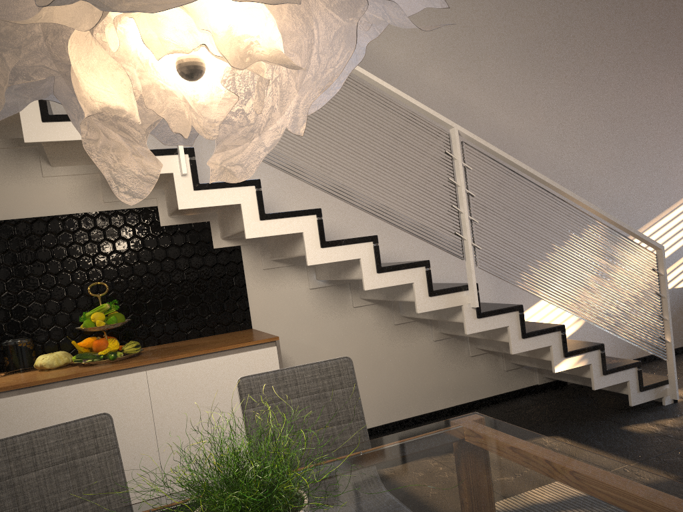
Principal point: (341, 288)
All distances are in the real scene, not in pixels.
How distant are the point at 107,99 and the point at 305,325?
290 centimetres

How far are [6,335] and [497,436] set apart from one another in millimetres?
2761

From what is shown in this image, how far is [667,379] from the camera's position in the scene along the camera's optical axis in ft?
12.9

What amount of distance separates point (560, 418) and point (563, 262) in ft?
3.67

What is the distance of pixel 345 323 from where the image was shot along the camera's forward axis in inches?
158

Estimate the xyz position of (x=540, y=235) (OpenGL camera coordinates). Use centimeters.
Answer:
(116, 31, -345)

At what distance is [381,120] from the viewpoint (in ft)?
10.0

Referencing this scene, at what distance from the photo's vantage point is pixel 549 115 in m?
4.67

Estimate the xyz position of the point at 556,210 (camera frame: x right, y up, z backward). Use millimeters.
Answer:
(1273, 463, -3495)

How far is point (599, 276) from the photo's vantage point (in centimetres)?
363

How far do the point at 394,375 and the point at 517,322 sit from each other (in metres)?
1.05

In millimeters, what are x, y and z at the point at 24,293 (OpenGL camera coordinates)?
(-1756, -29, -3269)

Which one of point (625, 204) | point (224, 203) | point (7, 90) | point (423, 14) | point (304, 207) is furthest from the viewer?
point (625, 204)

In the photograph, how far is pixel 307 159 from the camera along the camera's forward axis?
2.91m

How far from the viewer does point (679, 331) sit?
17.2 ft

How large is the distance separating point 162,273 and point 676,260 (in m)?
4.37

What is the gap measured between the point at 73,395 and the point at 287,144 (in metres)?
1.58

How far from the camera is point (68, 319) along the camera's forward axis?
11.0ft

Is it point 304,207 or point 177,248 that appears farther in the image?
point 304,207

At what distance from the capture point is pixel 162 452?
2.98 metres

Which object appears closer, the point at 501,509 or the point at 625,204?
the point at 501,509

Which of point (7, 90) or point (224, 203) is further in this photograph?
point (224, 203)

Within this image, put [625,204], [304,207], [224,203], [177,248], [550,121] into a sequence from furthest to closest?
[625,204] > [550,121] > [304,207] > [177,248] > [224,203]
